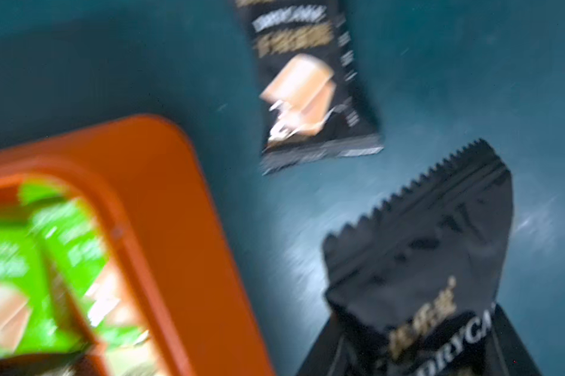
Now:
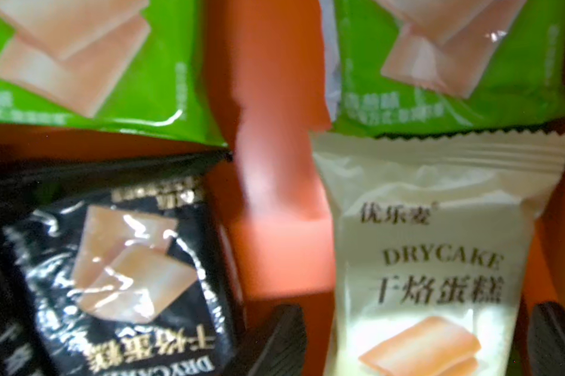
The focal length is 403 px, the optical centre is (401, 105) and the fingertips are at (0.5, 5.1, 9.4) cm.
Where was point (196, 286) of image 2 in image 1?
out of view
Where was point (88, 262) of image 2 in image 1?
out of view
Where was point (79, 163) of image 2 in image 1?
[21, 365]
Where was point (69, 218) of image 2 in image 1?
out of view
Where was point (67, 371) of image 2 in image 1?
out of view
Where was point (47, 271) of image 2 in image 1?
out of view
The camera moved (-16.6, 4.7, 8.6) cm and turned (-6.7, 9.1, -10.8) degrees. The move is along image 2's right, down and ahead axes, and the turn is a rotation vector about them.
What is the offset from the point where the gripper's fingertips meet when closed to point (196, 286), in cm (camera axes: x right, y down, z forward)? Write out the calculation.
Same point in image 1: out of view, so can't triangulate
Depth by eye ≈ 10.0 cm
Right of the camera ≈ -5.1 cm
Down from the camera ≈ 4.2 cm
Offset = (right, down, depth) − fingertips = (-5.1, 4.2, 10.0) − (0.5, 5.1, 9.4) = (-5.6, -0.9, 0.6) cm
Would the fingertips close on that exact spot? no
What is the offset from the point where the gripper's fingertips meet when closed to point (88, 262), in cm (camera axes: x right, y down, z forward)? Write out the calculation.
Same point in image 1: out of view, so can't triangulate
Depth by eye ≈ 9.3 cm
Right of the camera ≈ -7.3 cm
Down from the camera ≈ 3.4 cm
Offset = (right, down, depth) − fingertips = (-7.3, 3.4, 9.3) − (0.5, 5.1, 9.4) = (-7.8, -1.7, -0.1) cm
Would the fingertips close on that exact spot? no
